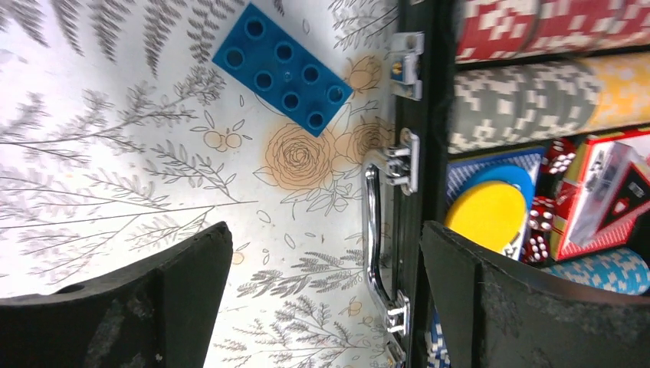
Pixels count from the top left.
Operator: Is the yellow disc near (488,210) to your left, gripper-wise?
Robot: No.
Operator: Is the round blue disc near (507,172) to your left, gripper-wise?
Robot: No.
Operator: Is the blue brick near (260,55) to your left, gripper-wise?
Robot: Yes.
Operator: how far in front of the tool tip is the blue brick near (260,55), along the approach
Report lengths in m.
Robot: 0.065 m along the approach axis.
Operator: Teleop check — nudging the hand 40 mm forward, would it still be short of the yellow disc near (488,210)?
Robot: No.
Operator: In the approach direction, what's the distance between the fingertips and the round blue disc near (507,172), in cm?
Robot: The round blue disc near (507,172): 4.1 cm.
